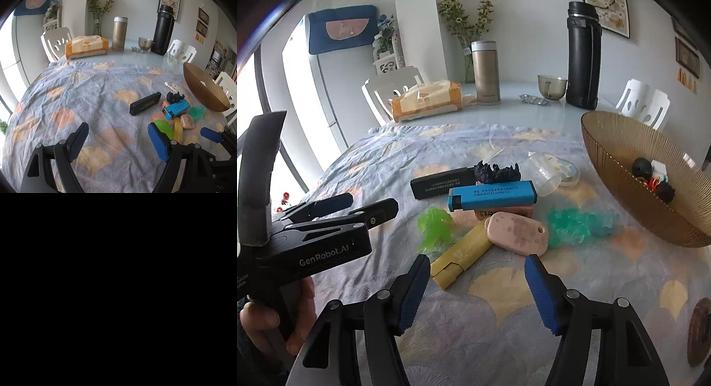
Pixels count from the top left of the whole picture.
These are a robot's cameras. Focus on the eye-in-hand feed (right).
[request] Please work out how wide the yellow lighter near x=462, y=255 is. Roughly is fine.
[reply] 23 mm
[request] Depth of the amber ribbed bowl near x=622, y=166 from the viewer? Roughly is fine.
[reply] 111 mm
